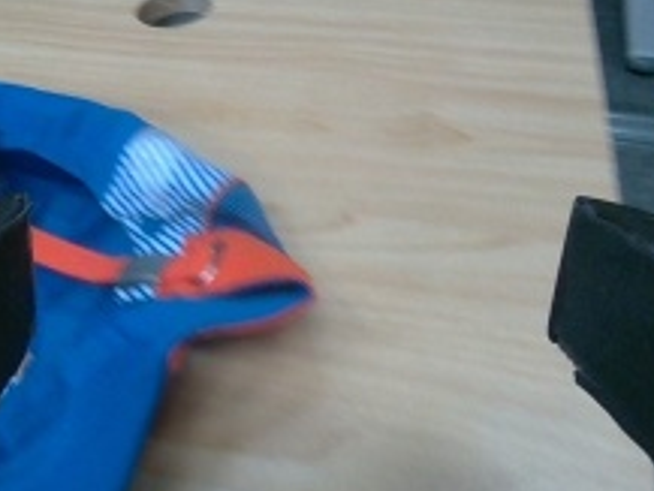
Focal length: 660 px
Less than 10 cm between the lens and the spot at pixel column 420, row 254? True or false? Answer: False.
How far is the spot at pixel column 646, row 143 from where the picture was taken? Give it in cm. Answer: Roughly 123 cm.
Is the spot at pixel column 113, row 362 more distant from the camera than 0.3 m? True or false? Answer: False.
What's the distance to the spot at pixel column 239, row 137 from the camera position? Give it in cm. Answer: Roughly 32 cm.
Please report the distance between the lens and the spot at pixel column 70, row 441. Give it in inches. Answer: Roughly 8 in.
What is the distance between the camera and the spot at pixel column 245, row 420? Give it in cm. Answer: Roughly 22 cm.
